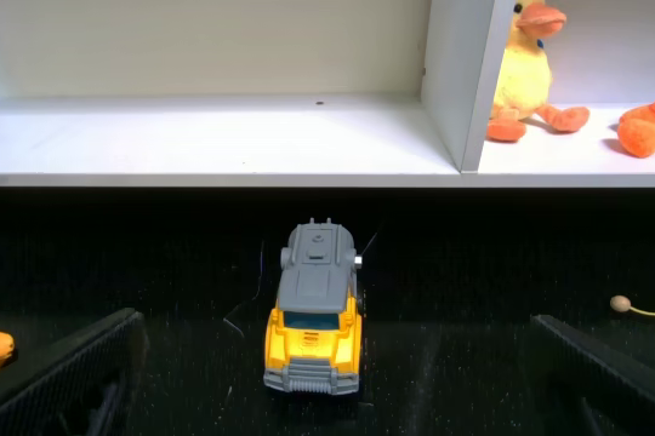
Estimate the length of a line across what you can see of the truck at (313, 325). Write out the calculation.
True span ≈ 10.8 cm
Edge pixels: (311, 391), (318, 223)
Span in the image = √((318 − 311)² + (391 − 223)²) = 168 px
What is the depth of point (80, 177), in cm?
30.9
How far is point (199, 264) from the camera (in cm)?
36.0
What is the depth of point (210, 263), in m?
0.362
